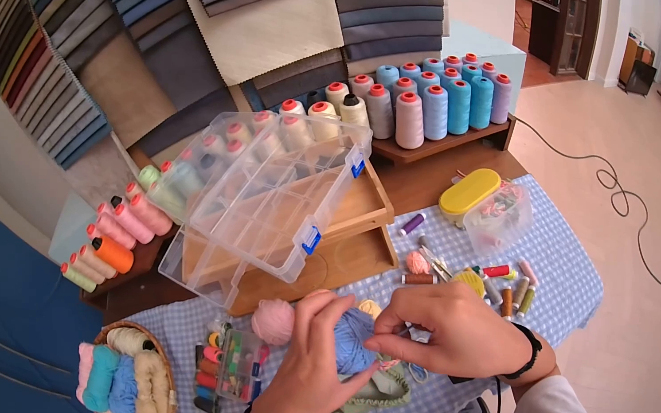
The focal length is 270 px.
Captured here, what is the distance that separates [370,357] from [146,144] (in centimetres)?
57.9

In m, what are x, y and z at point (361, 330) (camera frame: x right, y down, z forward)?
(0.028, 0.112, 0.227)

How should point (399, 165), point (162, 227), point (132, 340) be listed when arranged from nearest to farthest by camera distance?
1. point (132, 340)
2. point (162, 227)
3. point (399, 165)

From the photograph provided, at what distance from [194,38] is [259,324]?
46.6 cm

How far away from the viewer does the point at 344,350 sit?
0.707 ft

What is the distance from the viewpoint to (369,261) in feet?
1.555

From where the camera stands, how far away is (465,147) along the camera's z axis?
0.588 meters

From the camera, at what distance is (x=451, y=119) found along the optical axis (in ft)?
1.547

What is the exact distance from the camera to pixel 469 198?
46.4cm

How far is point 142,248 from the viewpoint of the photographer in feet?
1.637

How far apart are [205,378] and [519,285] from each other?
0.583m

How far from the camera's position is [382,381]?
0.290m

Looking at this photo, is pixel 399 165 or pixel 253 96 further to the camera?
pixel 399 165

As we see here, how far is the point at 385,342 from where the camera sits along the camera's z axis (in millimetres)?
189

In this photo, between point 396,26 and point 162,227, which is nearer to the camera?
point 396,26

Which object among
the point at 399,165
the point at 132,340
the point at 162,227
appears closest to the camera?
the point at 132,340

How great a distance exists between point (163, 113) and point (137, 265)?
1.082ft

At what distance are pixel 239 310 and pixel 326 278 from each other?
17.8 cm

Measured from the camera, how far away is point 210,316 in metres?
0.478

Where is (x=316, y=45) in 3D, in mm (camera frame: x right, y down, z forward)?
(-24, -284, 419)

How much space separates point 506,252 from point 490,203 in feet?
0.322

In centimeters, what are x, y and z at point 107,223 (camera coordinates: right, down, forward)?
(-48.0, 2.6, 44.1)
